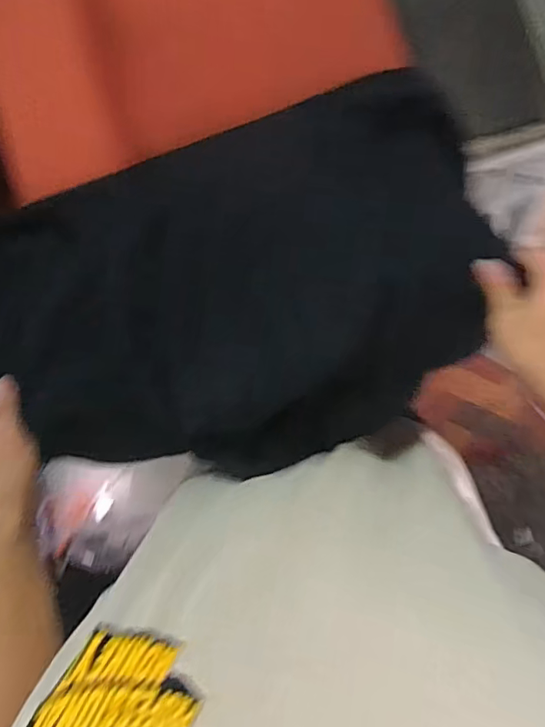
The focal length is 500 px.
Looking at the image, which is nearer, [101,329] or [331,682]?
[331,682]

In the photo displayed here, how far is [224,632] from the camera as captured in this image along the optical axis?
25.9cm

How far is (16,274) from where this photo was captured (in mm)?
485

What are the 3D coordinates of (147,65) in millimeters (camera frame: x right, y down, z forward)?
(-125, -299, 454)

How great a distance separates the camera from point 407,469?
43.3cm

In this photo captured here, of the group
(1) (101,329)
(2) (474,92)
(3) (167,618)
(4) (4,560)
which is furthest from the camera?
(2) (474,92)

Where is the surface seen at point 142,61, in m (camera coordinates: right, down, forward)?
(-0.129, -0.300, 0.452)

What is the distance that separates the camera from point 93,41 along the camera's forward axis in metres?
0.43

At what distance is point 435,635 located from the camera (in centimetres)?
24.4

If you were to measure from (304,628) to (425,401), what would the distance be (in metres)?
1.29

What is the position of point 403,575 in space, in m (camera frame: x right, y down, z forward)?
(0.067, 0.105, 0.282)

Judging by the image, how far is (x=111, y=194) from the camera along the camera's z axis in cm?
46.4

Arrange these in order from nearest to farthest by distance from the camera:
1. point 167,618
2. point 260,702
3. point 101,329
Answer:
1. point 260,702
2. point 167,618
3. point 101,329

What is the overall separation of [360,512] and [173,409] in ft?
0.63

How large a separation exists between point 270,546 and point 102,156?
383mm

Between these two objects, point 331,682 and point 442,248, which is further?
point 442,248

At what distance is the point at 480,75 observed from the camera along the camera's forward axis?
547 millimetres

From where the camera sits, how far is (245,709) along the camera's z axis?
22.2 centimetres

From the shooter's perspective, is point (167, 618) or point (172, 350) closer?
point (167, 618)

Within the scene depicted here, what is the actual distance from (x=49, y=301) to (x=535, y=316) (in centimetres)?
44.0

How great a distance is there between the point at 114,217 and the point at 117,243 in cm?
2.6

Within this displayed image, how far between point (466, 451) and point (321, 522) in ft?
4.04

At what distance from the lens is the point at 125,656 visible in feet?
0.85
